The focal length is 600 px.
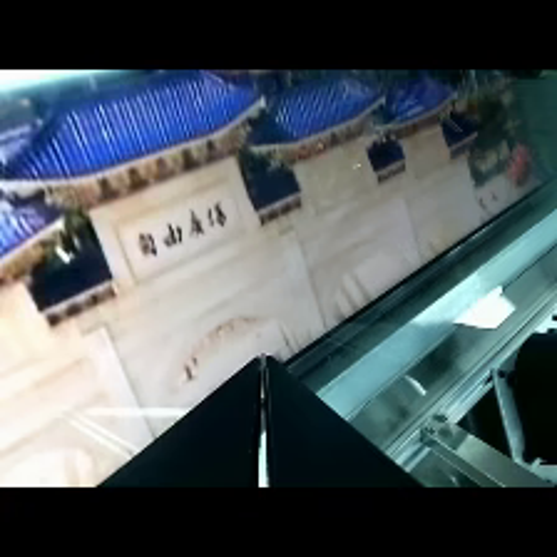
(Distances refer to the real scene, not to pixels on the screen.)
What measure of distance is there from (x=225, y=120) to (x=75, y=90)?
113 mm

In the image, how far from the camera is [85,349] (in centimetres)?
39.1

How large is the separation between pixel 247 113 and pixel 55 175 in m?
0.16

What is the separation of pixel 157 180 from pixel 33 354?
142 mm

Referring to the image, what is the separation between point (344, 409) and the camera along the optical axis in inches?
20.22

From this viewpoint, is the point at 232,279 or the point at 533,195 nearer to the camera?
the point at 232,279

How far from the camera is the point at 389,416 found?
1.848 feet

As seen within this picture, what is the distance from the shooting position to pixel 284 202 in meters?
0.48

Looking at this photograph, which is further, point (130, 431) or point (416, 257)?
point (416, 257)

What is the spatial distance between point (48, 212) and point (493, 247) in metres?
0.49

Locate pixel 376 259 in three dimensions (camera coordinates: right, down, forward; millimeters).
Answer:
(109, -26, 558)

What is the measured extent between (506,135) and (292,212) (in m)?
0.33

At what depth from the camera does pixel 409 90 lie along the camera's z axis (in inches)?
22.45

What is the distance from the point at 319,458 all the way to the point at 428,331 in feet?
1.60

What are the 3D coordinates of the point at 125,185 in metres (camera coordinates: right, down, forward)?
(-0.090, -0.069, 0.400)

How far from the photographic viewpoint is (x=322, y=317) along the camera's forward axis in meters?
0.52

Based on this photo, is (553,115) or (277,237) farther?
(553,115)

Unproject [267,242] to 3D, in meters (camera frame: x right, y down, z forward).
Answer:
(0.006, -0.036, 0.477)

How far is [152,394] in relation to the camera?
0.42 meters

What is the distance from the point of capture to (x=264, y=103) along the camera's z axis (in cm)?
46.6

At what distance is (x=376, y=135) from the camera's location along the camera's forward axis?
546 millimetres
